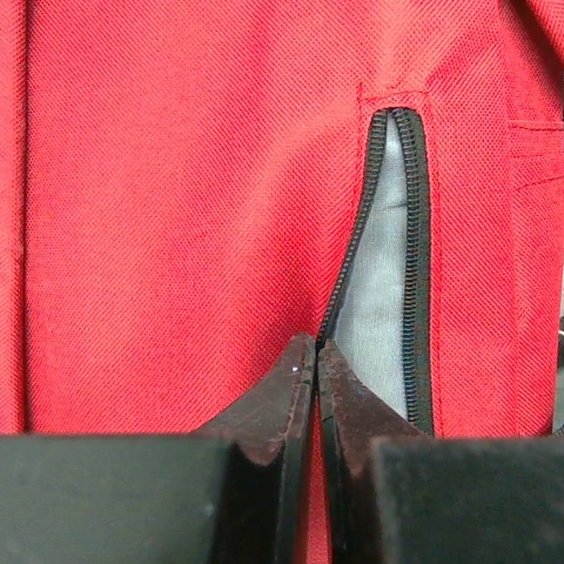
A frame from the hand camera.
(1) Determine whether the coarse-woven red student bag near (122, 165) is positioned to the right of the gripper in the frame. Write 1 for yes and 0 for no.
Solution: 0
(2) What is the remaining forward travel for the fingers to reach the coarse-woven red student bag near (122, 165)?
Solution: Around 51 mm
